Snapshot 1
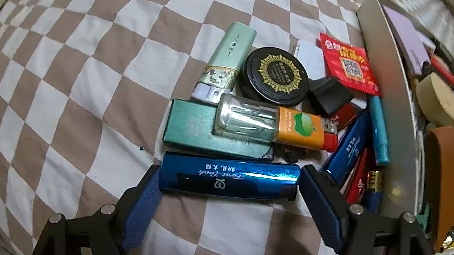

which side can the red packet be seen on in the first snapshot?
Right

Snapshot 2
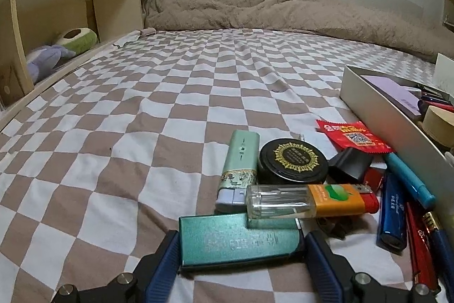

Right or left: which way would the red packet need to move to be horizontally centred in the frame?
Left

